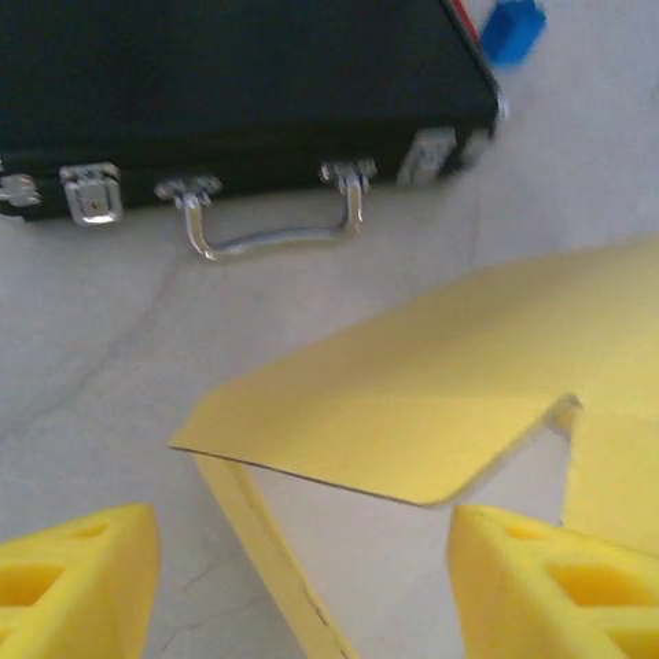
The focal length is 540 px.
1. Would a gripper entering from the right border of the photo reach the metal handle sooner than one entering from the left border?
no
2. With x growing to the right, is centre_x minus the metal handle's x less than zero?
no
